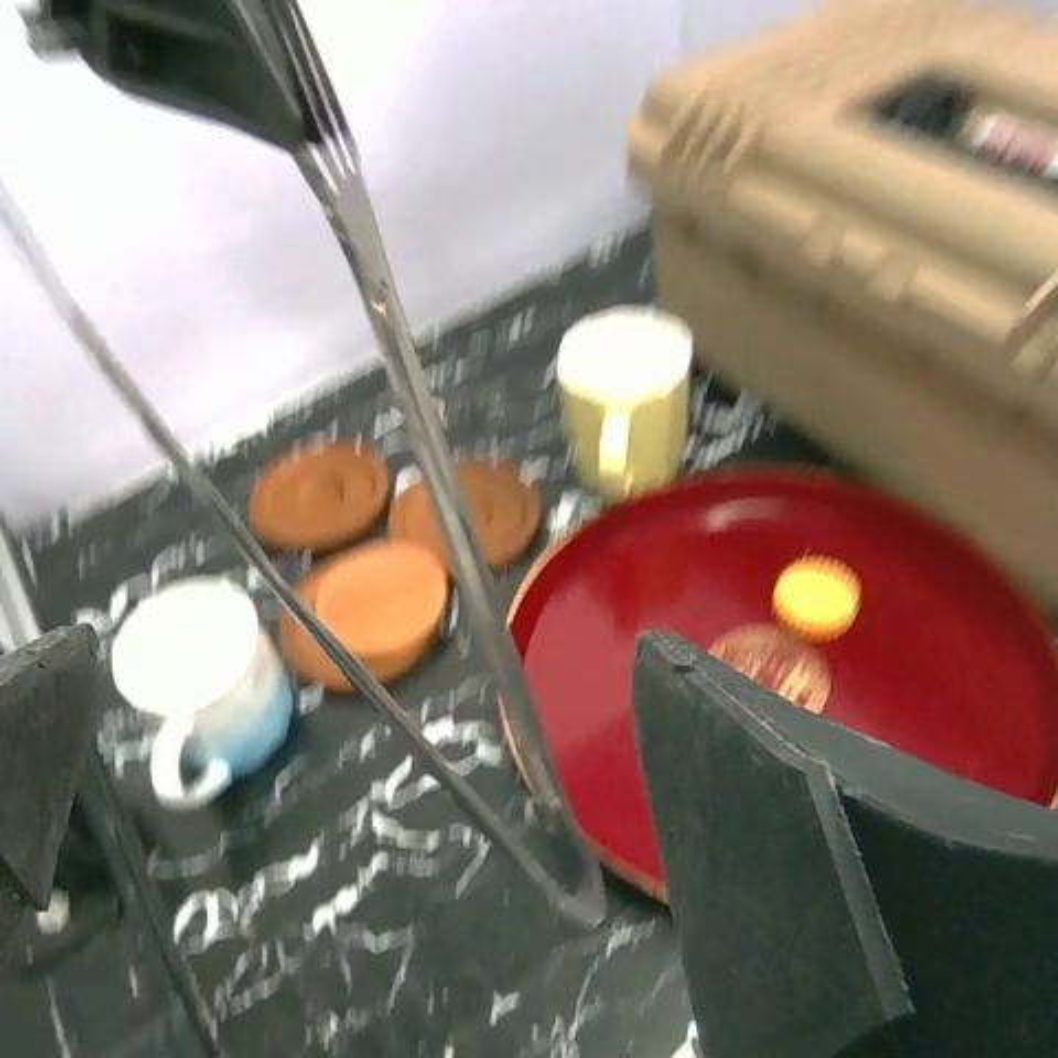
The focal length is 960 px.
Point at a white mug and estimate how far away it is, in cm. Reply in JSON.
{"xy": [201, 677], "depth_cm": 53.4}
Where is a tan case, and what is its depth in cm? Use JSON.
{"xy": [1050, 353], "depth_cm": 42.8}
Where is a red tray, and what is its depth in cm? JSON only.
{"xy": [940, 677], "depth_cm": 53.2}
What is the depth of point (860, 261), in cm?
50.5
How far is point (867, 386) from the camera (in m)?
0.583
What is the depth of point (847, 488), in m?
0.607
